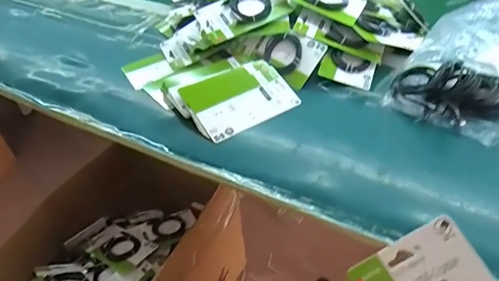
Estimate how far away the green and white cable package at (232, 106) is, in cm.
73.4
